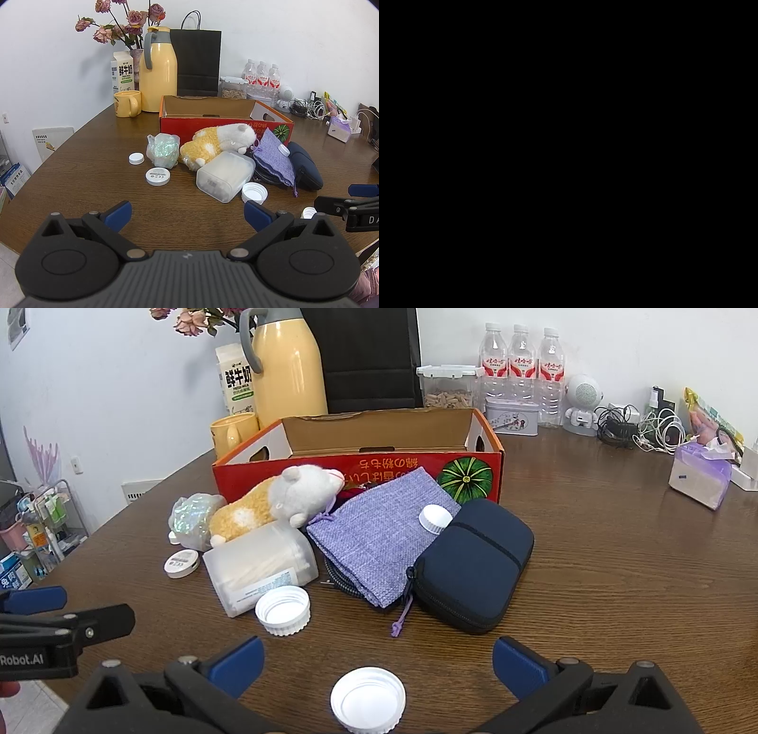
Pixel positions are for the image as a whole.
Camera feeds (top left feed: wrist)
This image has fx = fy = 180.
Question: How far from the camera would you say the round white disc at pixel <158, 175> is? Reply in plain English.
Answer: The round white disc at pixel <158, 175> lies at roughly 0.29m from the camera.

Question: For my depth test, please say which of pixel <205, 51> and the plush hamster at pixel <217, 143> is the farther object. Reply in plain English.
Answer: As for pixel <205, 51> and the plush hamster at pixel <217, 143>, the farther away is pixel <205, 51>.

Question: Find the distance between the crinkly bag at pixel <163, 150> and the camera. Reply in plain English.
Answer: From the viewpoint of this photo, the crinkly bag at pixel <163, 150> is 0.29m away.

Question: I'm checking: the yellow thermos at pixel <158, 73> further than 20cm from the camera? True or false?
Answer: True

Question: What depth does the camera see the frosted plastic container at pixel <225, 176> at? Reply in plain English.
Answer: The frosted plastic container at pixel <225, 176> sits 0.25m from the camera.

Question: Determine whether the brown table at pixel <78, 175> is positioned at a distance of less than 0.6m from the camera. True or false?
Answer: True

